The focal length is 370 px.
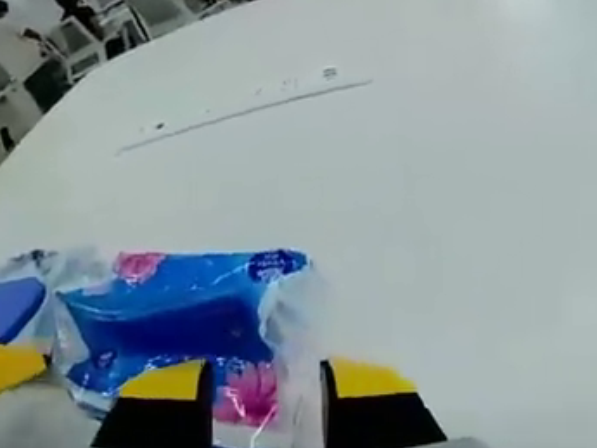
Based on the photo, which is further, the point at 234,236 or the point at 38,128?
the point at 38,128

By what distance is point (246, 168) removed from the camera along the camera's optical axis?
0.277m

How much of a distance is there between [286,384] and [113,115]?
49.4 cm

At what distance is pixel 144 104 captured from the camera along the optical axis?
1.530ft

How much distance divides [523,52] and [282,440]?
0.373 metres

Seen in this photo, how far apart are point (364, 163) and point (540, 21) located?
0.334 metres

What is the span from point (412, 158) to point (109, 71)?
0.833m

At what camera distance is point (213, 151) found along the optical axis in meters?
0.310

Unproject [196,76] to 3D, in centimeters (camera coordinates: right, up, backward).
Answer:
(-14.1, 20.7, -47.1)

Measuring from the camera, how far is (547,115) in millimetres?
216

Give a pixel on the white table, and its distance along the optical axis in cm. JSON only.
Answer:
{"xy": [535, 147], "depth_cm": 19.9}

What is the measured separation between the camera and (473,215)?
184mm

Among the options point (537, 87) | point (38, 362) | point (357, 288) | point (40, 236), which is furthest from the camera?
point (40, 236)

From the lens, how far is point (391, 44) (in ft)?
1.191

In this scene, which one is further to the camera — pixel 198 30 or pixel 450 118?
pixel 198 30

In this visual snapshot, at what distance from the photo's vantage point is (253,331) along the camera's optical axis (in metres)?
0.154

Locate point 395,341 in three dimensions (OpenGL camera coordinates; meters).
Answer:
(0.043, -0.052, -0.152)

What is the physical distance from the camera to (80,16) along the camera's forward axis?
2.084 m
